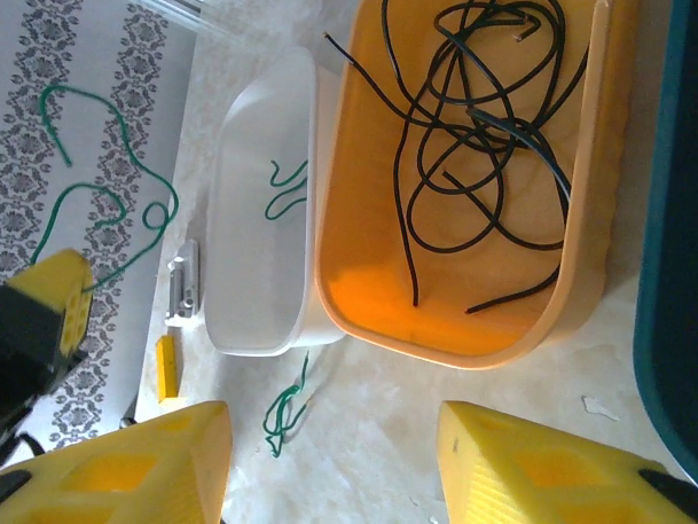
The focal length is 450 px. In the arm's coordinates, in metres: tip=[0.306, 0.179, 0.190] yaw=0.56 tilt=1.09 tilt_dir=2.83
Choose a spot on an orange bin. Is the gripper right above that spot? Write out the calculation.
Orange bin: pixel (343, 306)
Spot straight below the gripper: (641, 402)
Error right in the picture: about -0.133 m
Error up in the picture: about 0.056 m
Picture right, in the arm's axes = (cos(yaw), sin(yaw)) = (cos(0.56), sin(0.56)) = (0.847, 0.531)
Picture up, in the arm's axes = (-sin(yaw), cos(yaw)) = (-0.531, 0.847)
Move = error right * picture right + error up * picture up = -0.133 * (0.847, 0.531) + 0.056 * (-0.531, 0.847) = (-0.142, -0.023) m
Target = tip + move = (0.306, 0.179) + (-0.142, -0.023) = (0.164, 0.156) m
Distance to move = sqrt((-0.142)^2 + (-0.023)^2) = 0.144 m
Lined up (within 0.02 m)? 0.144 >= 0.02, so no
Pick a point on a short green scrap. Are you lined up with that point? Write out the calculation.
Short green scrap: pixel (280, 411)
Spot straight below the gripper: (641, 402)
Error right in the picture: about -0.281 m
Error up in the picture: about -0.010 m
Picture right, in the arm's axes = (cos(yaw), sin(yaw)) = (cos(0.56), sin(0.56)) = (0.847, 0.531)
Picture up, in the arm's axes = (-sin(yaw), cos(yaw)) = (-0.531, 0.847)
Move = error right * picture right + error up * picture up = -0.281 * (0.847, 0.531) + (-0.010) * (-0.531, 0.847) = (-0.233, -0.158) m
Target = tip + move = (0.306, 0.179) + (-0.233, -0.158) = (0.073, 0.021) m
Distance to move = sqrt((-0.233)^2 + (-0.158)^2) = 0.282 m
Lined up (within 0.02 m)? 0.282 >= 0.02, so no
